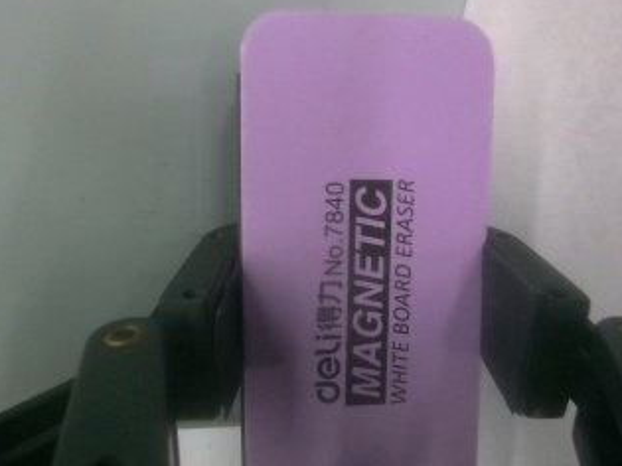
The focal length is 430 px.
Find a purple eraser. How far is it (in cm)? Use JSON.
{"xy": [368, 85], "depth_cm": 7.9}
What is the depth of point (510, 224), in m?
0.16
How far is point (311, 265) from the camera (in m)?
0.08
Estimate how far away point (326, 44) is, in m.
0.08
